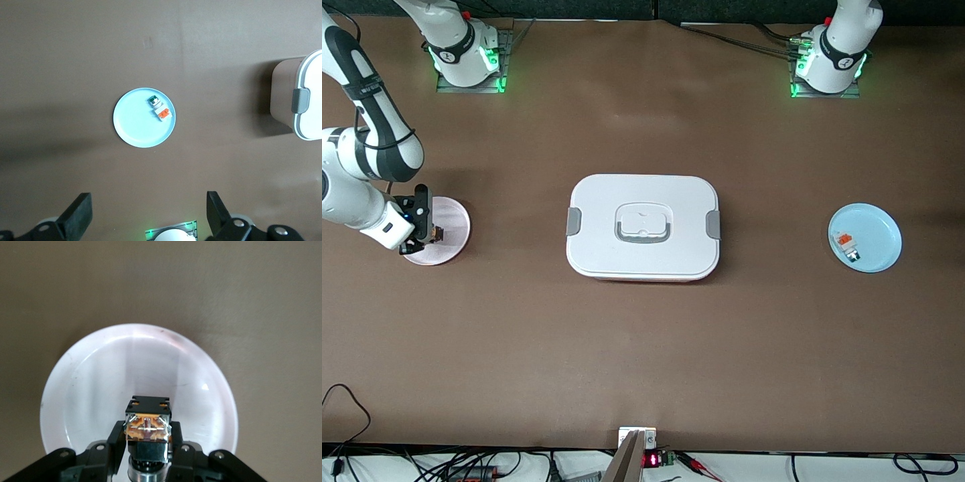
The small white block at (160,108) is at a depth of 566 mm.
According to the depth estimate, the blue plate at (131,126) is 591 mm from the camera.
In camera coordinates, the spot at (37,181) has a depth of 598 mm.
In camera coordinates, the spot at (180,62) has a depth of 566 mm.
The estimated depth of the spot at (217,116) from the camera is 630 mm.
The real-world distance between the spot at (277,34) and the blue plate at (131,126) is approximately 524 mm.
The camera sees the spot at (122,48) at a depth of 532 mm.
